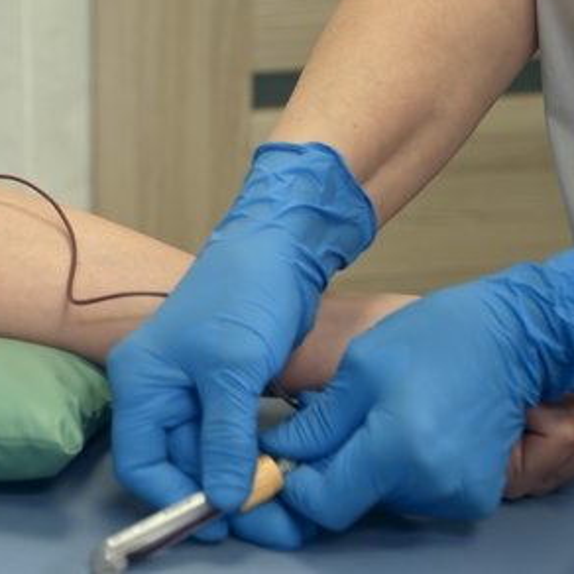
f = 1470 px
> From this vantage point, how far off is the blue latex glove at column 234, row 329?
~0.591 meters
